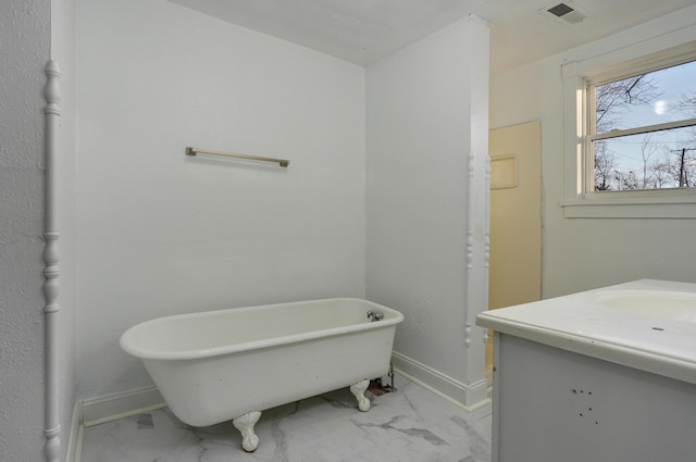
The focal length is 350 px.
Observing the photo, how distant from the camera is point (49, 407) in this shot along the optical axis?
891 millimetres

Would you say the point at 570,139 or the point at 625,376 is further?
the point at 570,139

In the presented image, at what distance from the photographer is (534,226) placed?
2531mm

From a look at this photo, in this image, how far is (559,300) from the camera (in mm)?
1144

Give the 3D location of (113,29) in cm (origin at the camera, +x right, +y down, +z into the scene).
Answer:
(-122, -105, 183)

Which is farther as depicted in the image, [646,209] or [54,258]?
[646,209]

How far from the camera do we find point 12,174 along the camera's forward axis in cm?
87

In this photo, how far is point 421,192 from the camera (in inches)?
91.5

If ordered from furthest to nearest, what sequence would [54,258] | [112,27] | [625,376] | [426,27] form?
[426,27], [112,27], [54,258], [625,376]

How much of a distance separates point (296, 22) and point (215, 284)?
1.67 meters

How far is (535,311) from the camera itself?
99cm

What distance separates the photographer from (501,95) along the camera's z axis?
9.04ft

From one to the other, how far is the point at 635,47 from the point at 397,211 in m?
1.69

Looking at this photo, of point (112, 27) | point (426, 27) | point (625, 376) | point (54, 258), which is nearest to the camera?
point (625, 376)

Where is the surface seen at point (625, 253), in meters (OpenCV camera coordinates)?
(1.65, 0.14, 2.08)

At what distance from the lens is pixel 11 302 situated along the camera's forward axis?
34.1 inches

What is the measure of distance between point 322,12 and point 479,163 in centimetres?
126

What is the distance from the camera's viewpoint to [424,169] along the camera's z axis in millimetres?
2297

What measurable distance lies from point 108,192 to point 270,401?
53.3 inches

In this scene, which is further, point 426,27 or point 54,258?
point 426,27

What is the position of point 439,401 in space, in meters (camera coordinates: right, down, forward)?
(0.54, 1.00, 2.05)

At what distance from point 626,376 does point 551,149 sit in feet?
6.96

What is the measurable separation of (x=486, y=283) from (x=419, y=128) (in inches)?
42.4
